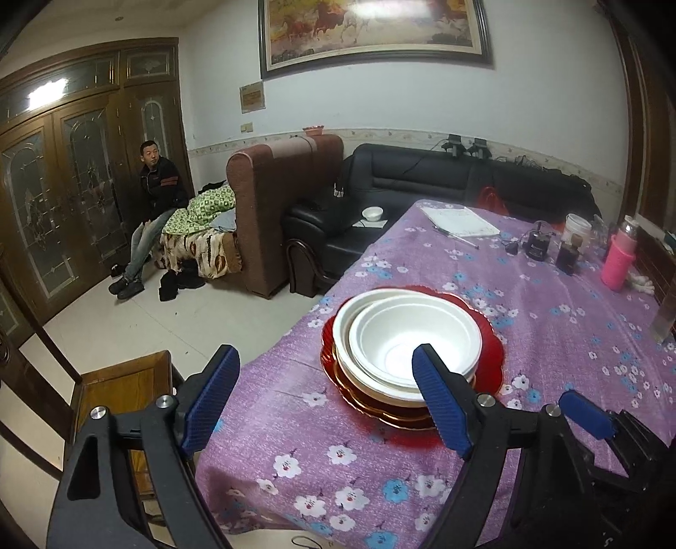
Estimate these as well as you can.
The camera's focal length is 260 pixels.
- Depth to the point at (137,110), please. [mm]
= 1830
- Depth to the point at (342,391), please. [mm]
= 212
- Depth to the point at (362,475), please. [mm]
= 169
